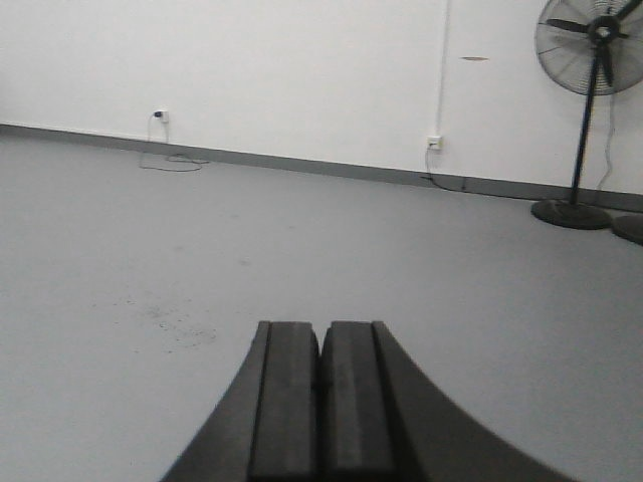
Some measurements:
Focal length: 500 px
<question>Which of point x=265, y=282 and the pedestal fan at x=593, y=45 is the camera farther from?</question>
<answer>the pedestal fan at x=593, y=45</answer>
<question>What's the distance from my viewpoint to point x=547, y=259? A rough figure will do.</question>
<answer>2.2 m</answer>
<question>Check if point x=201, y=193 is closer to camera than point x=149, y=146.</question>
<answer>yes</answer>
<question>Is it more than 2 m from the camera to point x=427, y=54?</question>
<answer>yes</answer>
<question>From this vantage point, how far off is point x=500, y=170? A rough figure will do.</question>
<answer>3.0 m</answer>
